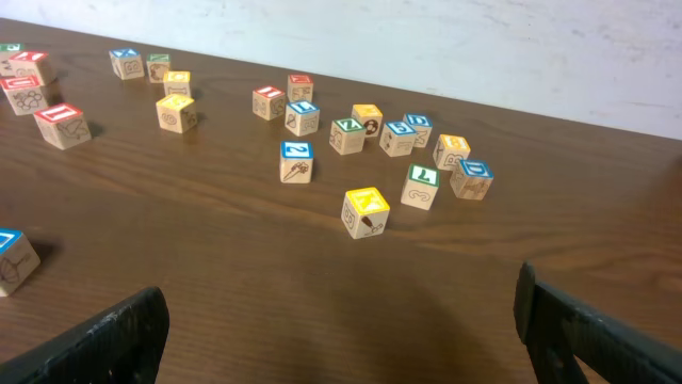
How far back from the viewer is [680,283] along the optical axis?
0.320 metres

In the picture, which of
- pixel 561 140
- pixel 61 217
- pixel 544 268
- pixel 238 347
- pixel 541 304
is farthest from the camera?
pixel 561 140

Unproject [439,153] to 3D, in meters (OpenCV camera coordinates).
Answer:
(0.120, -0.044, 0.408)

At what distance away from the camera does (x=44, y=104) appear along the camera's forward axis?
0.378 metres

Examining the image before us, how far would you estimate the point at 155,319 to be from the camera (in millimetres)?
85

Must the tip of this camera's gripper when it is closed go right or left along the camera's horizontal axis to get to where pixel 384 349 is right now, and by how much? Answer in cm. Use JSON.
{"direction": "right", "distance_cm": 3.1}

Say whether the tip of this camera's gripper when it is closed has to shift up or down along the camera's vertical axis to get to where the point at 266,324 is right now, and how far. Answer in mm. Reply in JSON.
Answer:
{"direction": "down", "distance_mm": 56}

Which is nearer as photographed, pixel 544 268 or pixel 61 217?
pixel 61 217

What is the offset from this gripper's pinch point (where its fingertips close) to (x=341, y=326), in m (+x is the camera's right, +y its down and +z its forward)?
(0.003, 0.059, 0.144)

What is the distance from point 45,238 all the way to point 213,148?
0.547 feet

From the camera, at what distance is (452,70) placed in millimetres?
561

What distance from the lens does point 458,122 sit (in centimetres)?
51.9

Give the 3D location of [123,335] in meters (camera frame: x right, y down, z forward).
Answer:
(-0.046, 0.031, 0.073)

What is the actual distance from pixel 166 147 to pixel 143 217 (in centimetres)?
10.4

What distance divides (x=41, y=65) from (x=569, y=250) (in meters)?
0.627

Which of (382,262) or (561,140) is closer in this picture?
(382,262)

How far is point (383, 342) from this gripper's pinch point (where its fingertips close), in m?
0.158

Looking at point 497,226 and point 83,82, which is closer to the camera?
point 497,226

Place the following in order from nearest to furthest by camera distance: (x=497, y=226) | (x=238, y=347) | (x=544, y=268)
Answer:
1. (x=238, y=347)
2. (x=544, y=268)
3. (x=497, y=226)

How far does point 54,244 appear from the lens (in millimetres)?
255

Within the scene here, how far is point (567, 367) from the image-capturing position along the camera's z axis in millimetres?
81

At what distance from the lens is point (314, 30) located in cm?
54.2

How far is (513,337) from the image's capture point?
9.88 inches

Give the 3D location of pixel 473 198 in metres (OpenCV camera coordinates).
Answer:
(0.146, 0.009, 0.372)

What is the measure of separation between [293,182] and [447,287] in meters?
0.173

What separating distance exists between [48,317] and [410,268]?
253 mm

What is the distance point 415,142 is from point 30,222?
1.264 feet
